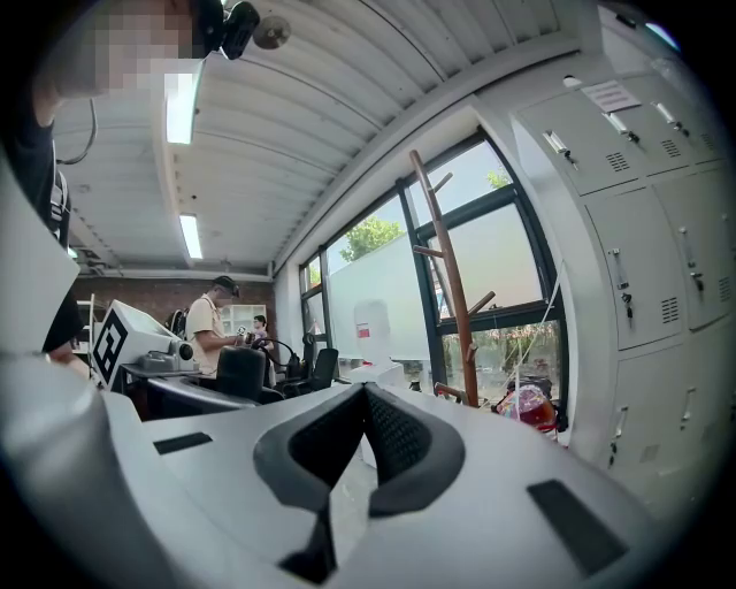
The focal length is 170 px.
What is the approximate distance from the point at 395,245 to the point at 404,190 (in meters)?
0.579

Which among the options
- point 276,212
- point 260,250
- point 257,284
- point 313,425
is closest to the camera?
point 313,425

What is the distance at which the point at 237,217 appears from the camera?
2073 millimetres

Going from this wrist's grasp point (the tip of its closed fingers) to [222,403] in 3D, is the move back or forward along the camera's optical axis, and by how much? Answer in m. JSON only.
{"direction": "back", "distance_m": 0.022}

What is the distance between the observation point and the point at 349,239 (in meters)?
2.339

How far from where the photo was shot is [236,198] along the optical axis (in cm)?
173.1

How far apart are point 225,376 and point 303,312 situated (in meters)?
3.365

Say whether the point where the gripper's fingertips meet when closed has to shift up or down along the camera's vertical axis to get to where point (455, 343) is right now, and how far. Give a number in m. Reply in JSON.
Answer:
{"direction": "down", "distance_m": 0.343}

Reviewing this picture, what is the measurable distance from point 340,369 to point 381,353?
1.618 meters

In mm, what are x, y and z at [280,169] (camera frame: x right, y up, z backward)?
(-963, 1363, -1537)

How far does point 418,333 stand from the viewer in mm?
1492

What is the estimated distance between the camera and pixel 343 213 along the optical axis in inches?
81.68

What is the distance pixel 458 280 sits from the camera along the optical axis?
419mm

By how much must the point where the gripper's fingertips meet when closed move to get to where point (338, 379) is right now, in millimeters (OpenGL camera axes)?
(-449, -1257, -2399)

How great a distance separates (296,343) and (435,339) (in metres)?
2.621

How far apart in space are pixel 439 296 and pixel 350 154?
1.697 metres

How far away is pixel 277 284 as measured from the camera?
12.175 ft

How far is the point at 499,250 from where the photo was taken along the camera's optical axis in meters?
1.122

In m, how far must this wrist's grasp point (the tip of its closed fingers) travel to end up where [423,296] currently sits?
1.364

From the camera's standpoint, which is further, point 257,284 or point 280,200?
point 257,284

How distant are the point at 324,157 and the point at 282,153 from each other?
43.9 centimetres

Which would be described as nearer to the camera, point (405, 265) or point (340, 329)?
point (405, 265)

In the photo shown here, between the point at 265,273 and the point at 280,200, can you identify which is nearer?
the point at 280,200

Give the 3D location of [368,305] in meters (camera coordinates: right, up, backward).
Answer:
(0.003, -0.081, -1.254)

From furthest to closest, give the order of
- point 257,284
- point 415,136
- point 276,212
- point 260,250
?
1. point 257,284
2. point 260,250
3. point 276,212
4. point 415,136

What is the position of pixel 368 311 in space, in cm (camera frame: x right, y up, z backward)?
(0.3, -12.2, -123.9)

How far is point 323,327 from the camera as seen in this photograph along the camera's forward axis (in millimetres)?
2753
